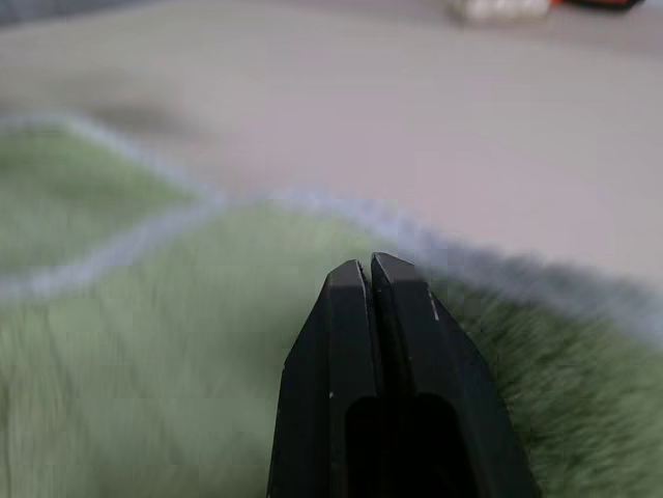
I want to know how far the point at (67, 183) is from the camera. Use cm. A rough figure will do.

~18 centimeters

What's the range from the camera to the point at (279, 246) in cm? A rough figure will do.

~12 centimeters

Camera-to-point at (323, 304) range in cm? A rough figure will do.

~8 centimeters

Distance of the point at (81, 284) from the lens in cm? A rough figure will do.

~12 centimeters

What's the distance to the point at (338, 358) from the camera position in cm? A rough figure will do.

~6 centimeters

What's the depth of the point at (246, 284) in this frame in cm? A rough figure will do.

~11 centimeters

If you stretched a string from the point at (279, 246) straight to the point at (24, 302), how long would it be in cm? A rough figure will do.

~7 centimeters

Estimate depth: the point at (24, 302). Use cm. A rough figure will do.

~11 centimeters

